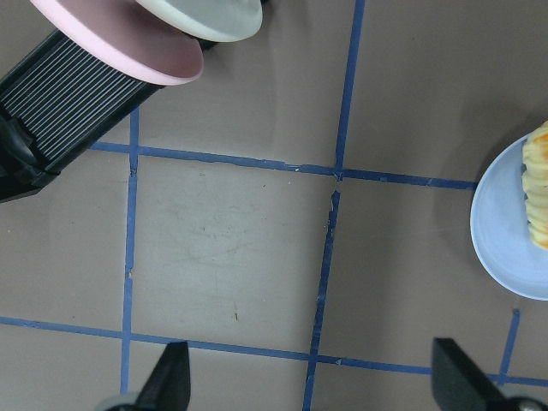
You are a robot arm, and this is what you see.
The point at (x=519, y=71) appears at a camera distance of 43.3 centimeters.
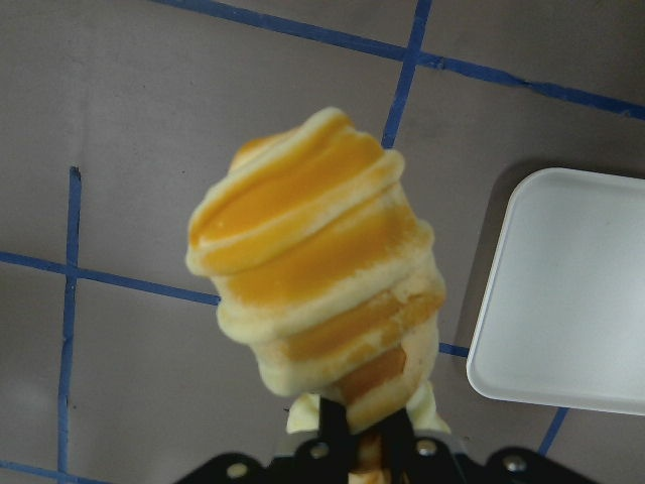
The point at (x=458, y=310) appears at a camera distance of 42.4 centimeters.
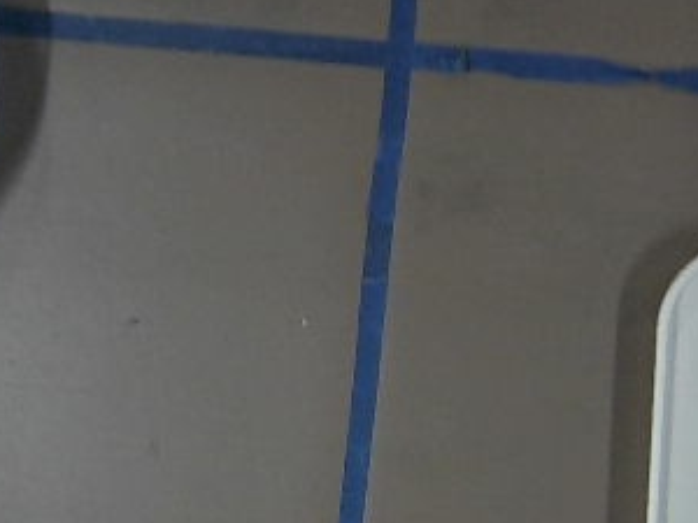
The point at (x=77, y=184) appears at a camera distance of 42.0 centimeters.
